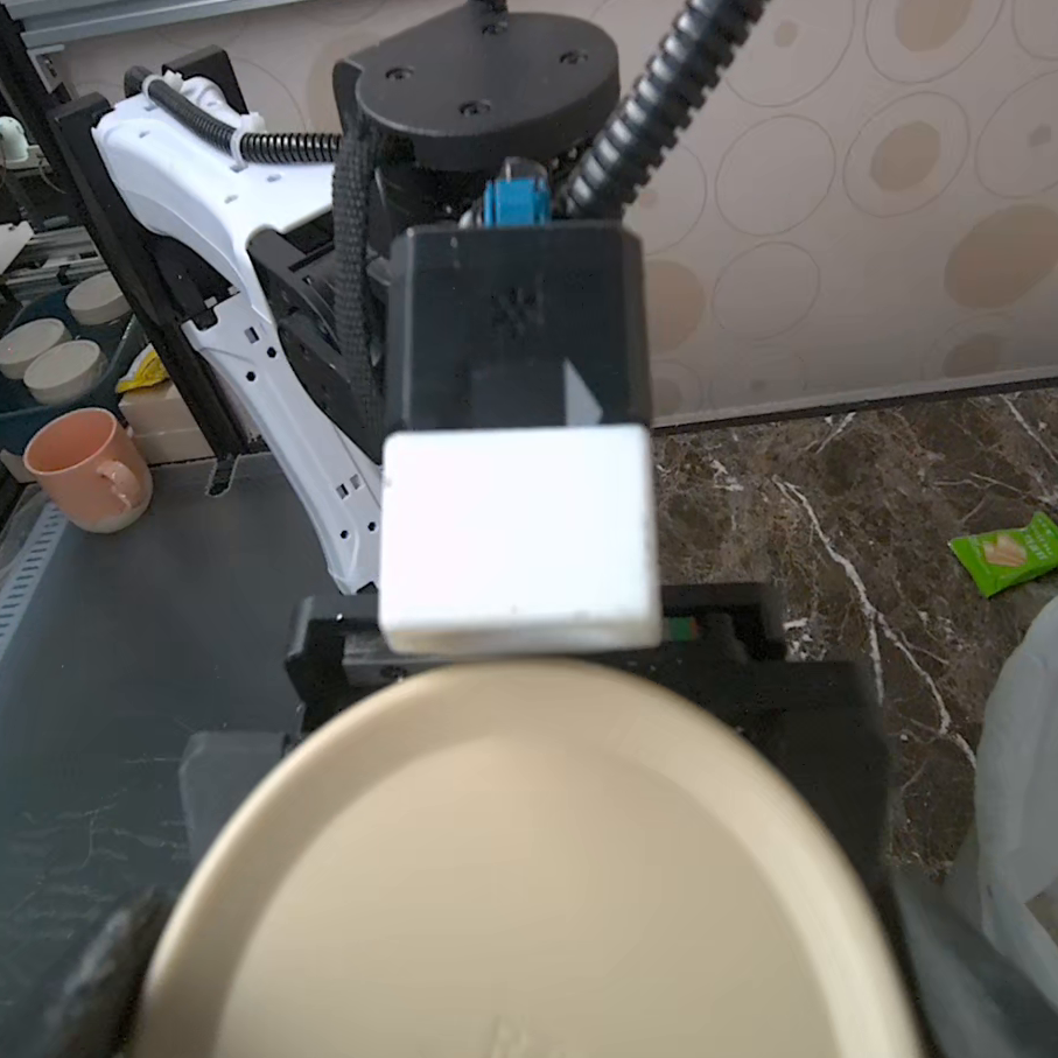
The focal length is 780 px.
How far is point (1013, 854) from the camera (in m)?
0.24
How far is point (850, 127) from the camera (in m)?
0.66
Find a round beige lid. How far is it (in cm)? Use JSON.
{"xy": [524, 946], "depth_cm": 7.5}
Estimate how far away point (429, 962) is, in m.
0.07
